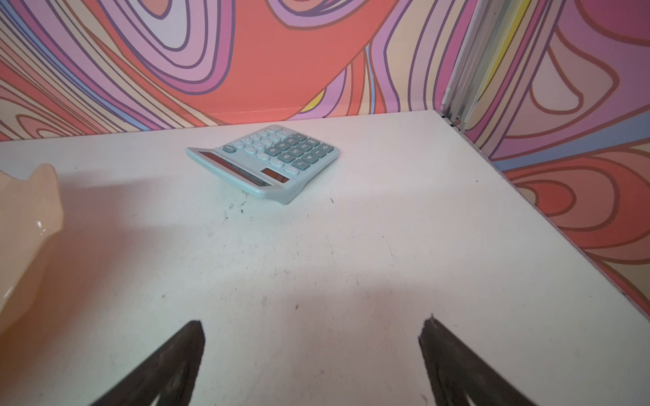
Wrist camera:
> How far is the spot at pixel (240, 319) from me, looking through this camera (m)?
about 0.168 metres
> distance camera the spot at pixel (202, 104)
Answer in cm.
about 38.4 centimetres
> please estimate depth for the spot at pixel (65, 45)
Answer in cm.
about 32.0 centimetres
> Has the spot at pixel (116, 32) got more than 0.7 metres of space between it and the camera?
no
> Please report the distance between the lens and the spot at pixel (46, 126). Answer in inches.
about 15.2 inches
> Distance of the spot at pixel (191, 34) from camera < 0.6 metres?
yes
